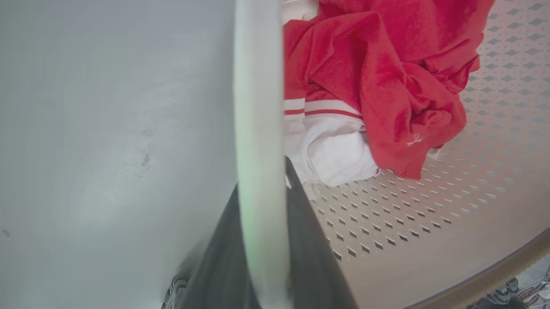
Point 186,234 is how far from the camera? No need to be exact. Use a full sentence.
The distance from the camera to point 186,234 is 37 centimeters.

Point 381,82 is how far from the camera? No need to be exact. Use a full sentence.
The distance from the camera to point 381,82 is 18 centimeters.

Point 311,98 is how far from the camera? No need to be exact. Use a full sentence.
The distance from the camera to point 311,98 is 20 centimeters.

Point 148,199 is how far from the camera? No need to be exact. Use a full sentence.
The distance from the camera to point 148,199 is 33 centimeters.

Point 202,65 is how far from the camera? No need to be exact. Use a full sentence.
The distance from the camera to point 202,65 is 29 centimeters.

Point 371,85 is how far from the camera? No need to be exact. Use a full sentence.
The distance from the camera to point 371,85 is 18 centimeters.

